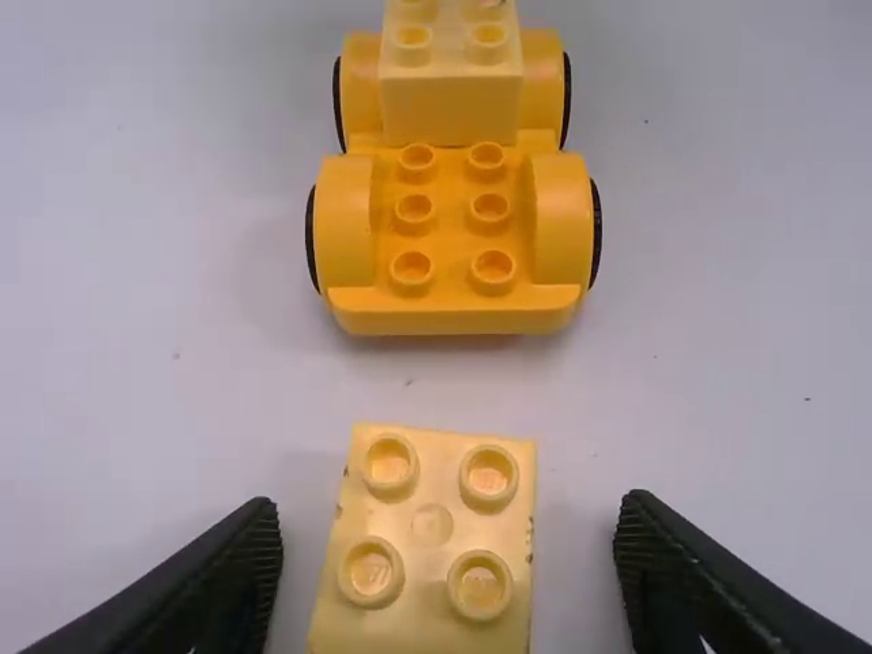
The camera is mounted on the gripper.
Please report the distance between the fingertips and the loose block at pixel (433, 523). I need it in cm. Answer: roughly 1.3 cm
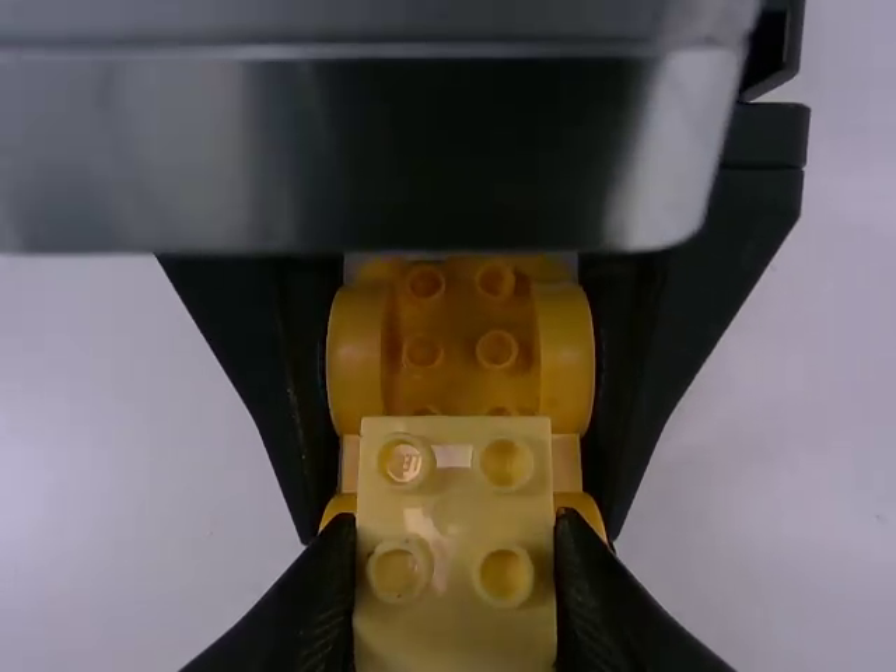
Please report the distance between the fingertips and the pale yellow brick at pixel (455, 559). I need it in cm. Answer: roughly 1.0 cm
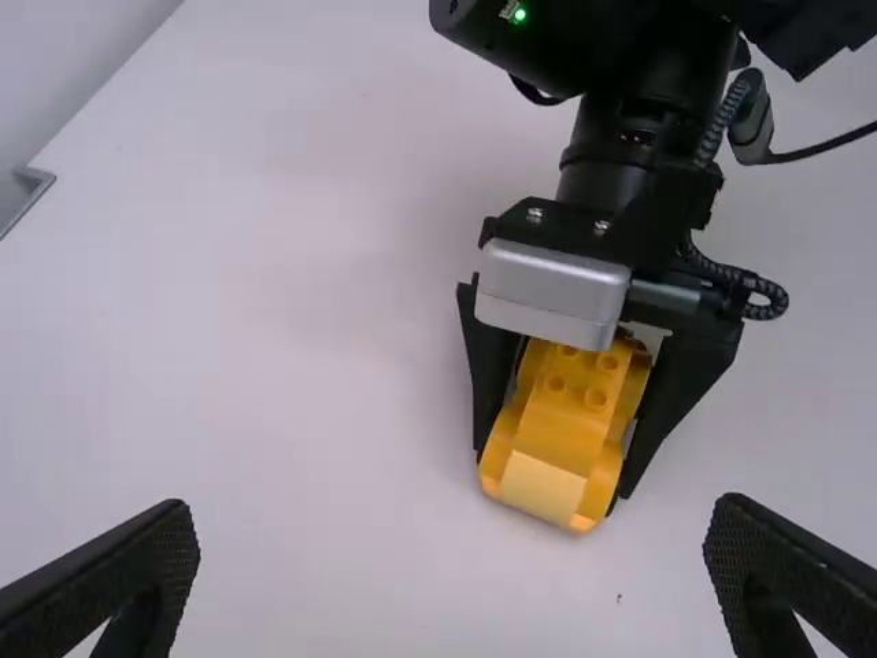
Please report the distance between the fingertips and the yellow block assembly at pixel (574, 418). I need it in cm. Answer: roughly 12.3 cm
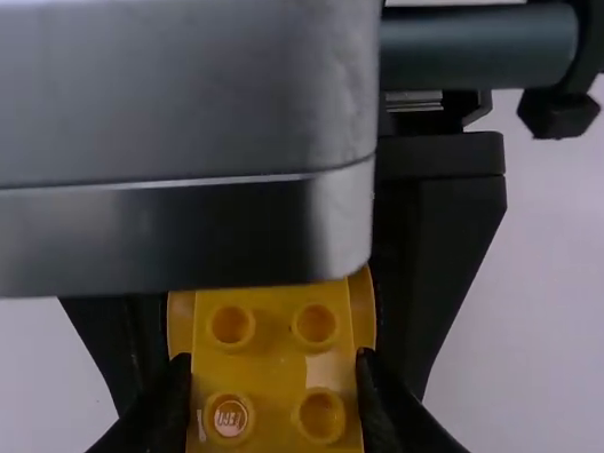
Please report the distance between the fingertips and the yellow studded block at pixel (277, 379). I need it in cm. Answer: roughly 1.1 cm
